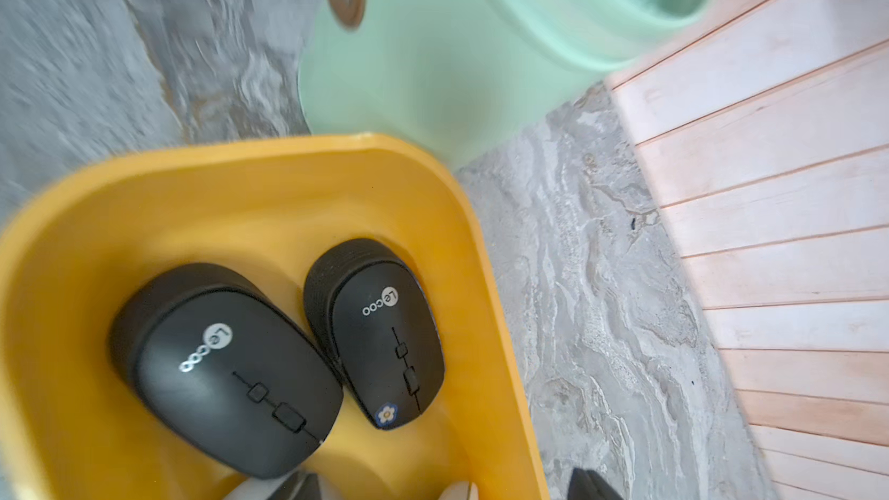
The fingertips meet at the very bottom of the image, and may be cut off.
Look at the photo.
what correction lines the end effector up with the black mouse near (x=366, y=305)? horizontal and vertical left: 0.039 metres, up: 0.005 metres
What is the depth gap between the gripper fingertips and the black mouse near (x=366, y=305), along the approach direction only? 0.083 metres
